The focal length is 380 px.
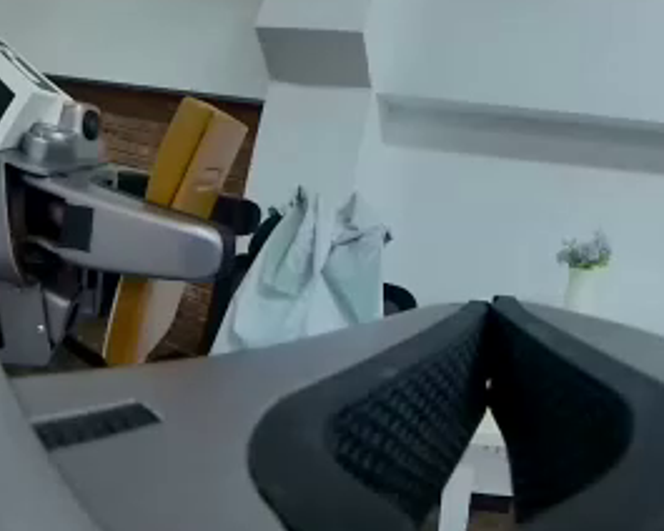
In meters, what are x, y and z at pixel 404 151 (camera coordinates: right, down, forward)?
(0.242, -0.395, 1.314)

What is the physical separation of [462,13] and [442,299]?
1.00 meters

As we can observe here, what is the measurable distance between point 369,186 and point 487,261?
47.4cm

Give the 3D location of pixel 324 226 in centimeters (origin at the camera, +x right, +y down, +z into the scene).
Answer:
(-1.9, -8.8, 93.0)

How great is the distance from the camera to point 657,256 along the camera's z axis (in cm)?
101.1

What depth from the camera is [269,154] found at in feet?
4.34

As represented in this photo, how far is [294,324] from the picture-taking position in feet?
2.88

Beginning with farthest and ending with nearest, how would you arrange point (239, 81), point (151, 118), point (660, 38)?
point (151, 118) > point (239, 81) > point (660, 38)

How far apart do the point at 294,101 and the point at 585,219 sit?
1.09 meters

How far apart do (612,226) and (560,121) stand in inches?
16.73

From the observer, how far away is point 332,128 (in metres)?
1.22

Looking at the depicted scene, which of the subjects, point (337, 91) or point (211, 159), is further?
point (337, 91)

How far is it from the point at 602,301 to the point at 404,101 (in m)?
0.98

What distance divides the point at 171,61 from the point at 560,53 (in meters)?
1.59

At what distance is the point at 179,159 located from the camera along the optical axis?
1.05m

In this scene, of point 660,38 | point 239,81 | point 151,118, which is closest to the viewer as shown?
point 660,38

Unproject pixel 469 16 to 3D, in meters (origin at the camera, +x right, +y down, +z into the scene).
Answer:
(0.408, -0.814, 1.017)

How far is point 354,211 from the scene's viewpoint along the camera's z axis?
0.91 m

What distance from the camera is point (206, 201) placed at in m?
1.07

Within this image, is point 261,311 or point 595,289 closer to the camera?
point 261,311

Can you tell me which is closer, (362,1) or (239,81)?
(362,1)

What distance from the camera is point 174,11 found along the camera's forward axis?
155.9cm

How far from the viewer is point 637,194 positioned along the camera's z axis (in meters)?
1.01
